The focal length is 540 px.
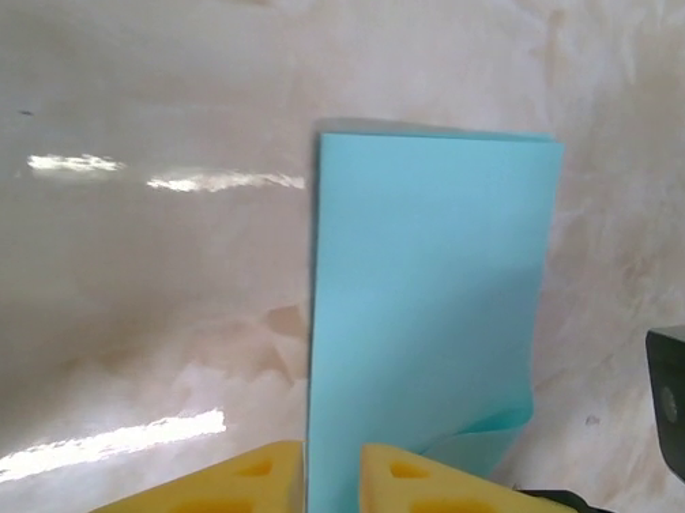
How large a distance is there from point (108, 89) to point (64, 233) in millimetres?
26

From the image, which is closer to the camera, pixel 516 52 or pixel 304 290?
pixel 304 290

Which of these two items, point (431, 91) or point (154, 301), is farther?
point (431, 91)

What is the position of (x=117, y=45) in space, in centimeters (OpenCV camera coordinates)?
(-3.9, -3.6, 9.2)

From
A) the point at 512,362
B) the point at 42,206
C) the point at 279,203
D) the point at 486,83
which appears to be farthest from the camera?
the point at 512,362

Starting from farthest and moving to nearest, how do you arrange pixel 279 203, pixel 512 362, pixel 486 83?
1. pixel 512 362
2. pixel 486 83
3. pixel 279 203

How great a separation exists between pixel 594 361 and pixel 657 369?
0.283 feet

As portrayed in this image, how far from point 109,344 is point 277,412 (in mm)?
46

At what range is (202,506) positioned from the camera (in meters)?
0.070

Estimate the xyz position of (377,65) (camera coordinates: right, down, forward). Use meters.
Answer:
(0.008, -0.044, 0.126)

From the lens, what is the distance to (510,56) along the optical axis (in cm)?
15.4

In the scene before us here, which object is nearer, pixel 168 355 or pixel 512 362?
pixel 168 355

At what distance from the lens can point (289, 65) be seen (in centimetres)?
11.3

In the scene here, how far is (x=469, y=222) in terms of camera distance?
6.24 inches

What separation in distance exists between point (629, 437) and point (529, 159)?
0.180m

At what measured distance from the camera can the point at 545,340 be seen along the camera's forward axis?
0.200m

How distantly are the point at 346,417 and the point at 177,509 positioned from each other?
8.0 cm

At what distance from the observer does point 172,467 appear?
11.6 centimetres

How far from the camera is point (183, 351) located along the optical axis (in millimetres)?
112

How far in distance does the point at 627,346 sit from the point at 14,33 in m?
0.254

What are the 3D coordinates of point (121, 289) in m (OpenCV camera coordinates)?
(-0.042, 0.006, 0.101)

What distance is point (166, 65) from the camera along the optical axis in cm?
9.8

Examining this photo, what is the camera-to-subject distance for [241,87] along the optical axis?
4.23 inches
